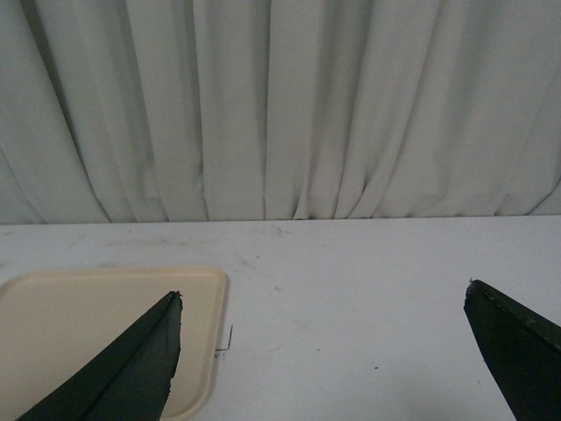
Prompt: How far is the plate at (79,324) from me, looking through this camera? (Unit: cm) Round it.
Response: About 43cm from the camera.

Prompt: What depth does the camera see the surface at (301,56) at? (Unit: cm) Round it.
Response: I'd say 45cm.

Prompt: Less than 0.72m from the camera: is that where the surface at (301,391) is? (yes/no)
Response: Yes

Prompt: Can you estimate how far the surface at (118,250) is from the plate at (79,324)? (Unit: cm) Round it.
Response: 15cm

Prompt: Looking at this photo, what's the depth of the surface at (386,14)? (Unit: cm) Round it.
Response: Roughly 43cm from the viewpoint.

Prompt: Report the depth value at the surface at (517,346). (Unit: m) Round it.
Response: 0.08m, roughly.

